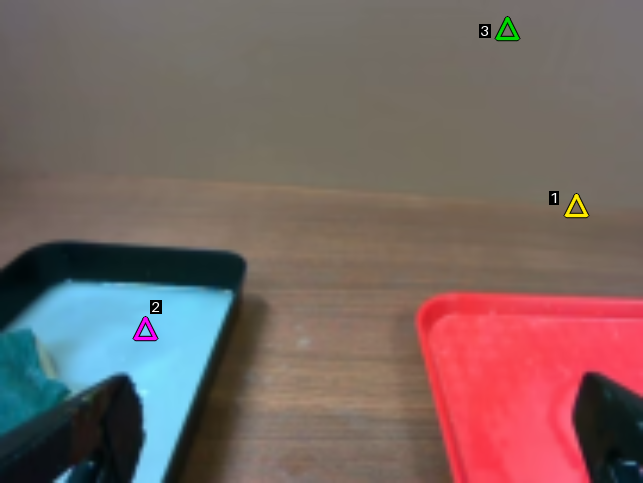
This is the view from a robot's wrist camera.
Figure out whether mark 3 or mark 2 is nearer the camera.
mark 2

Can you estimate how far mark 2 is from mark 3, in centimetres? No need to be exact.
50

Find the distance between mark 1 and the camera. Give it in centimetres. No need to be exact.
59

